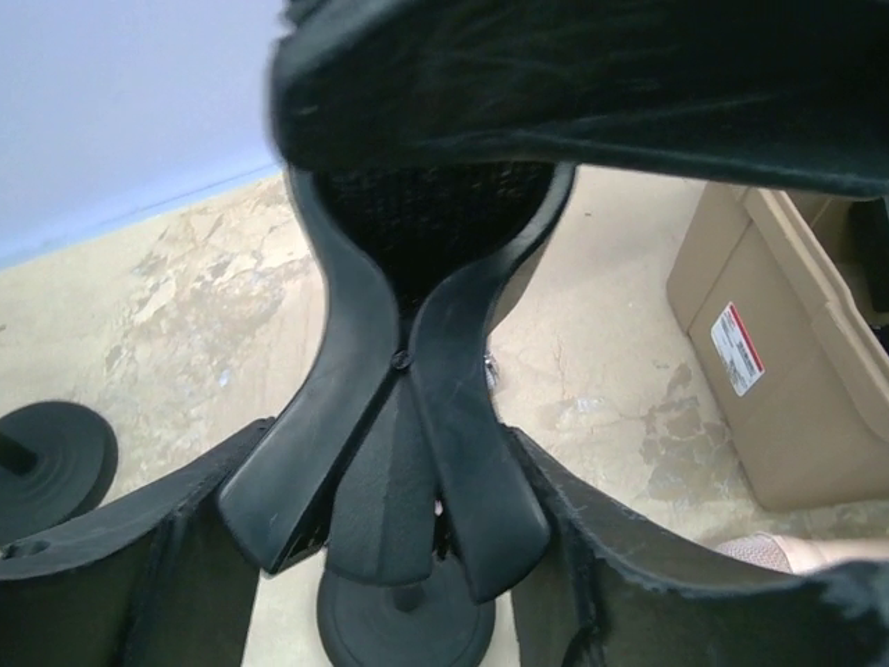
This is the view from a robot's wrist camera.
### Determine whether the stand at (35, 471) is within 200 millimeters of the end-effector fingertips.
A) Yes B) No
B

